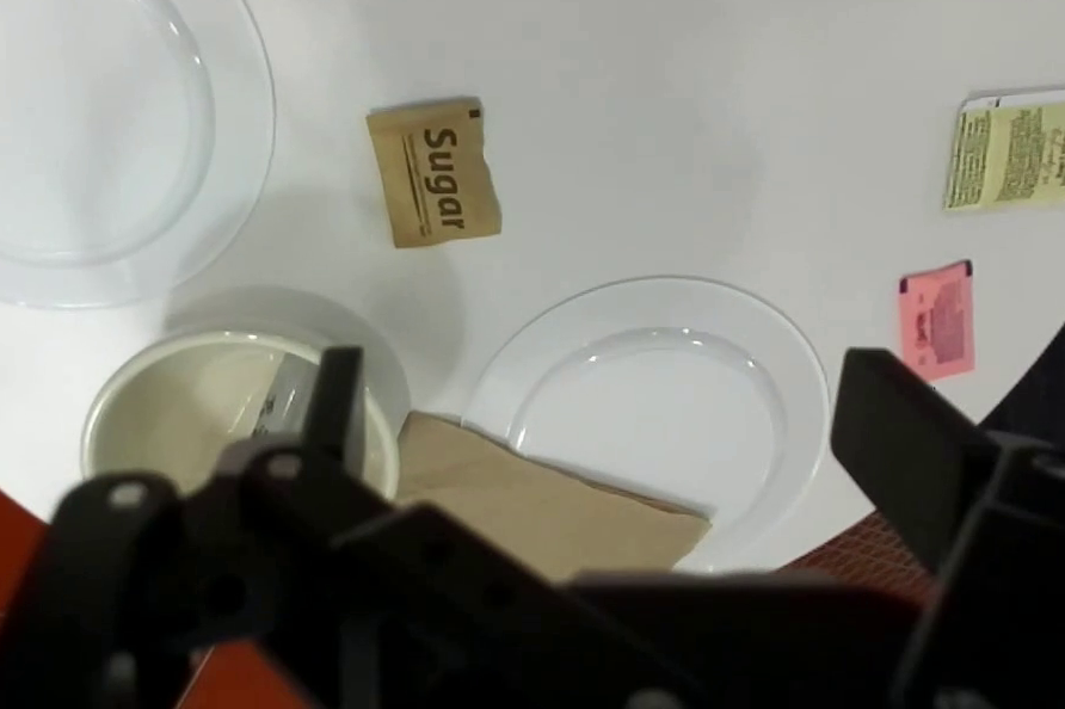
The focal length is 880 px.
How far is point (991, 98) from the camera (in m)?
0.381
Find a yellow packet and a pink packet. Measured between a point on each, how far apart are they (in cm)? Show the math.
Yellow packet: at (1028, 147), depth: about 39.0 cm
Pink packet: at (936, 321), depth: about 42.6 cm
Offset across the image: about 8.2 cm
Depth offset = 42.6 - 39.0 = 3.6 cm
Total distance = sqrt(offset across the image^2 + depth offset^2) = sqrt(8.2^2 + 3.6^2) = 9.0 cm
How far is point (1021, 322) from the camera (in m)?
0.430
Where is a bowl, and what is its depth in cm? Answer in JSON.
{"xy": [152, 411], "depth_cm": 36.9}
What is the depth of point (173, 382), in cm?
37.5
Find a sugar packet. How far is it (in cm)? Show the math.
Location: (435, 172)
Edge pixels: (422, 102), (447, 241)
Apparent size = sqrt((447 - 422)^2 + (241 - 102)^2) = 141 px
Actual size: about 6.3 cm
Distance = focal length * actual size / apparent size = 880 * 6.3 / 141 = 39.3 cm
